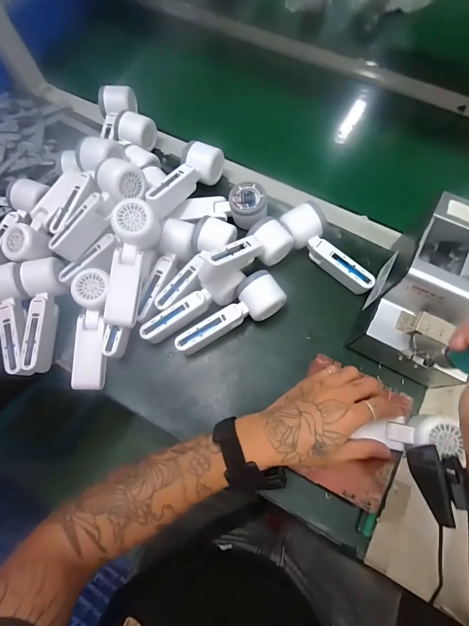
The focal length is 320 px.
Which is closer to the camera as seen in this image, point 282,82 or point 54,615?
point 54,615

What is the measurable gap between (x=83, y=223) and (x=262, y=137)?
3.158 feet

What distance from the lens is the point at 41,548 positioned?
0.291m

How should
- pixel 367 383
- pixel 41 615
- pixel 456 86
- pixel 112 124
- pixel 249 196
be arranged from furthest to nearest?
pixel 456 86, pixel 112 124, pixel 249 196, pixel 367 383, pixel 41 615

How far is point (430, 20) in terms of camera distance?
676 millimetres

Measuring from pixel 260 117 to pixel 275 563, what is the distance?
4.112 feet

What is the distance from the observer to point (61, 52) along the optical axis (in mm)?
659

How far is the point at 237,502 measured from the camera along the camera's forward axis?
547mm

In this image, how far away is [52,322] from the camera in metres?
0.457

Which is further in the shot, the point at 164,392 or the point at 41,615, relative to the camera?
the point at 164,392

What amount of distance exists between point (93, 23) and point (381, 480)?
1014mm

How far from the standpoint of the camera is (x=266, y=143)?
1.201m

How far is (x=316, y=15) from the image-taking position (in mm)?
700

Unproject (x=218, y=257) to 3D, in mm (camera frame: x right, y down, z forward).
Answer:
(-20, -69, 392)

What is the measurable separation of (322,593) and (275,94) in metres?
1.306

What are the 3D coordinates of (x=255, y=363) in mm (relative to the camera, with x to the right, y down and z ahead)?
(31, 72, 453)

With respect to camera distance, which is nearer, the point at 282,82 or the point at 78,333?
the point at 78,333

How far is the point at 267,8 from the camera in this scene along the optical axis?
0.809 meters

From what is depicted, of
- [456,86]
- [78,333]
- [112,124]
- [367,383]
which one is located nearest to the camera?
[367,383]

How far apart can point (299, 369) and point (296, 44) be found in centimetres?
69.5

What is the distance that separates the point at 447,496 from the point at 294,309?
0.275 metres

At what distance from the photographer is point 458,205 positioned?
0.355 m

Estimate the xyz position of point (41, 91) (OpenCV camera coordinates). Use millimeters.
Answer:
(-381, -436, 625)
